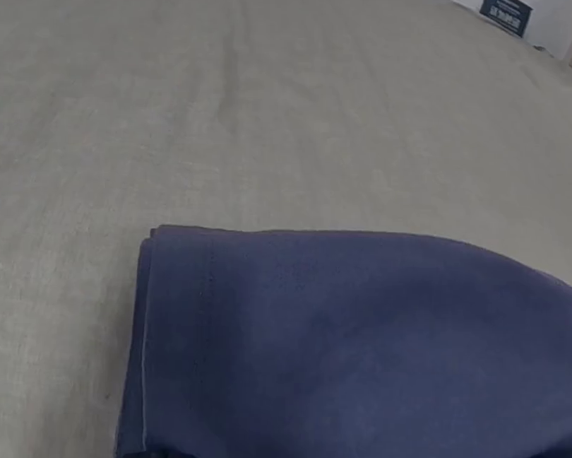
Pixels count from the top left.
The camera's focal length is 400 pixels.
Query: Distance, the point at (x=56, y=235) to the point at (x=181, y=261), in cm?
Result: About 5.8 cm
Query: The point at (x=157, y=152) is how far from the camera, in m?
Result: About 0.199 m
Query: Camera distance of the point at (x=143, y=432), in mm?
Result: About 101 mm
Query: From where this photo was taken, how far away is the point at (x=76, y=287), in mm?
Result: About 135 mm
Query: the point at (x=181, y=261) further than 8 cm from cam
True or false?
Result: True
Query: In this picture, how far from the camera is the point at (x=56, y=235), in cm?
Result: About 14.7 cm
